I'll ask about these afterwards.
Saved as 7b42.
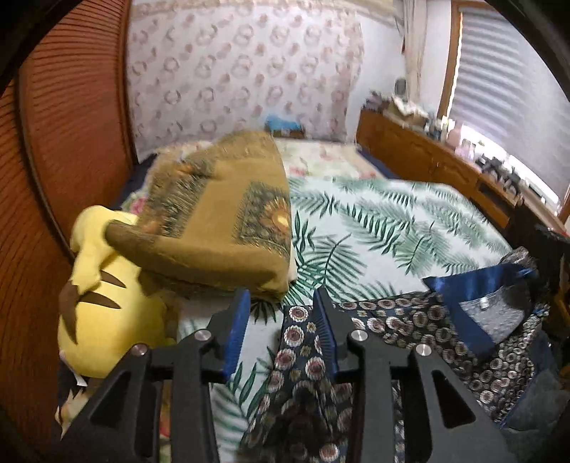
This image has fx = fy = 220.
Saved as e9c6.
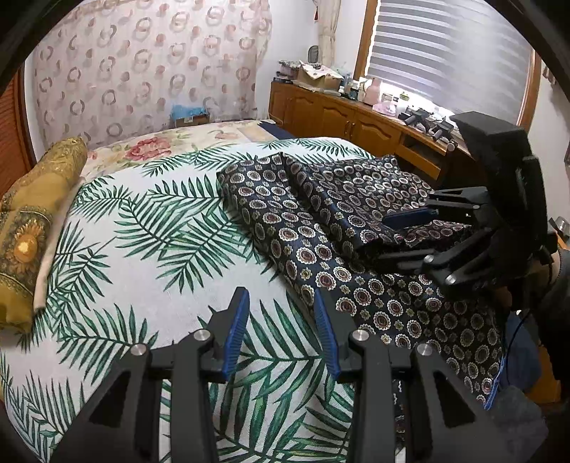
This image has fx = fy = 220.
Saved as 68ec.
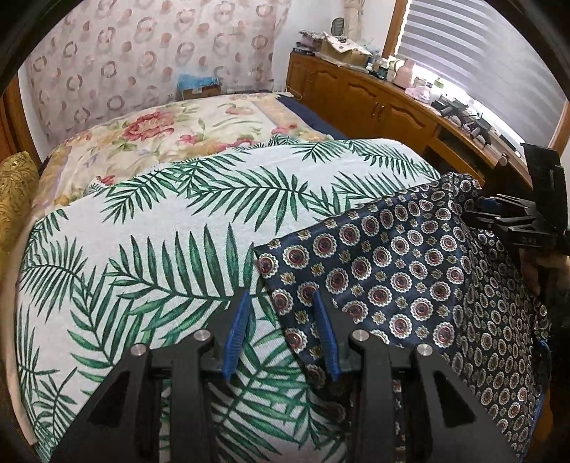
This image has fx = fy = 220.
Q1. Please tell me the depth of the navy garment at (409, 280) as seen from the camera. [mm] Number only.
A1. 137

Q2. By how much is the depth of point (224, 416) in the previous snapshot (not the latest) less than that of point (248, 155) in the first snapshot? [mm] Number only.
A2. 204

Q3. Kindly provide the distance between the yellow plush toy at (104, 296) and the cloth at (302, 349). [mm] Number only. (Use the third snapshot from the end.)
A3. 340

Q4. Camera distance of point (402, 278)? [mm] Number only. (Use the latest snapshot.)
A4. 139

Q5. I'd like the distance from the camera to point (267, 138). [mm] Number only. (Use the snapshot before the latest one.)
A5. 1176

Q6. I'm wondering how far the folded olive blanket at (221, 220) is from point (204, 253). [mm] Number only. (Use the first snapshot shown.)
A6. 48

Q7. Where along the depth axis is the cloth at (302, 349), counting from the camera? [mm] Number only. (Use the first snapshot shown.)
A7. 152

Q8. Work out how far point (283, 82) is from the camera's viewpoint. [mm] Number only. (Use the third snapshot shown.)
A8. 1787

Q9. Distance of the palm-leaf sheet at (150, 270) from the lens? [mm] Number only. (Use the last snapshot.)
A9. 132

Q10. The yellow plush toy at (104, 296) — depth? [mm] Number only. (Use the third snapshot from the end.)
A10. 268

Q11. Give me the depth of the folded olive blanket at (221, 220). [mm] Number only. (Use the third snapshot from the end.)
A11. 211

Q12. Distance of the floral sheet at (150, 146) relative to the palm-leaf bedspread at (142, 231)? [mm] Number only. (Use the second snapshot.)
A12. 1092

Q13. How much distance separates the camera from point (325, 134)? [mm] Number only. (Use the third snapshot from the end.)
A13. 2130

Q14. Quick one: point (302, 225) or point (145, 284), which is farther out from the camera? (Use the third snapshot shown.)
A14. point (302, 225)

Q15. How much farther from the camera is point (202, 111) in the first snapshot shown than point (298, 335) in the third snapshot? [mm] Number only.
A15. 1576

